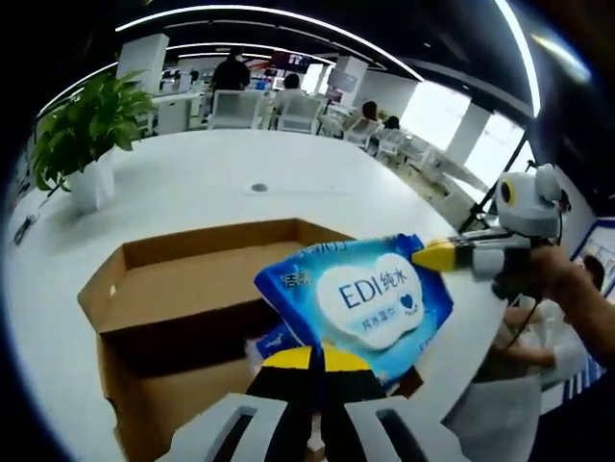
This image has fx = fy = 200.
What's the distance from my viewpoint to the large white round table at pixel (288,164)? 61.2 cm
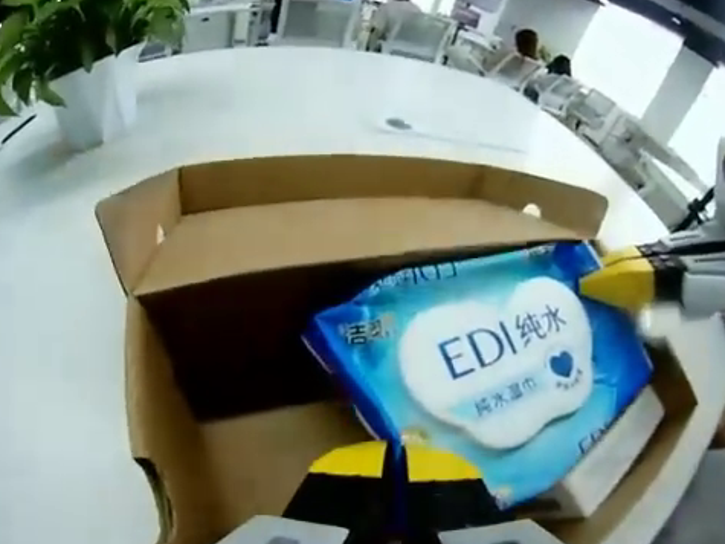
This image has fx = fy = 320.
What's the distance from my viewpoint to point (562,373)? 12.8 cm
